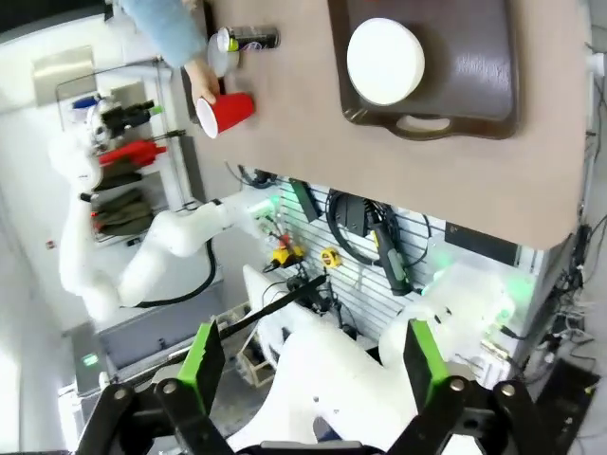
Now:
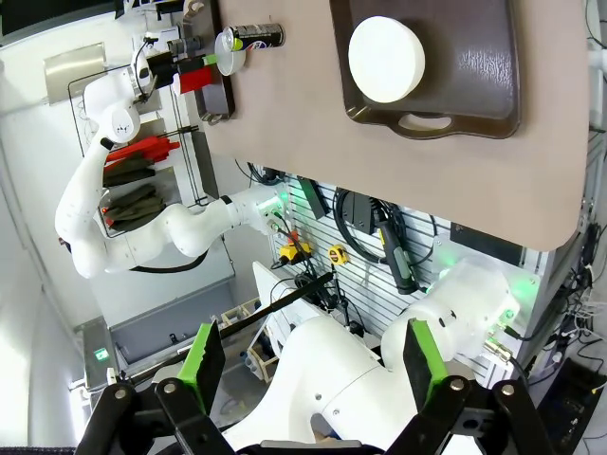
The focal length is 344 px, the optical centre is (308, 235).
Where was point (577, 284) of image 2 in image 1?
[568, 285]
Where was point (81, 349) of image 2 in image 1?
[70, 354]
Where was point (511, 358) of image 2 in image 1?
[508, 358]
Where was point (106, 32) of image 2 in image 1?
[95, 35]
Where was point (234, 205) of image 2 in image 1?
[225, 207]
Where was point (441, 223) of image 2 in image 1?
[435, 224]
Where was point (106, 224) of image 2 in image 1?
[95, 229]
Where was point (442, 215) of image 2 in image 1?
[438, 215]
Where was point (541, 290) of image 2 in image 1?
[536, 289]
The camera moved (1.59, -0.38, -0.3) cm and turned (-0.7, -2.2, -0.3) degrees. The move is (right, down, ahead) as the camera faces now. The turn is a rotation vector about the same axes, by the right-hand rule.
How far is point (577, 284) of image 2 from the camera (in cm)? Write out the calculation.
Same point in image 1: (568, 285)
Lens distortion: too large to triangulate
Depth ≈ 86.7 cm
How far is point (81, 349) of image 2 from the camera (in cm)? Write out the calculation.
Same point in image 1: (70, 354)
Lens distortion: too large to triangulate
Depth ≈ 412.1 cm
